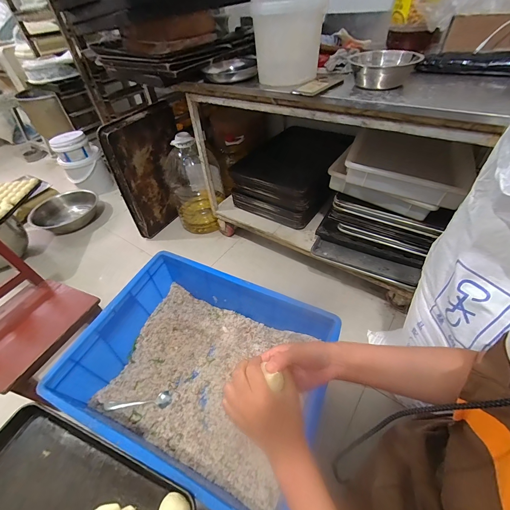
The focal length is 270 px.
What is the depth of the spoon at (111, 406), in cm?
66.2
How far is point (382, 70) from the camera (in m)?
0.689
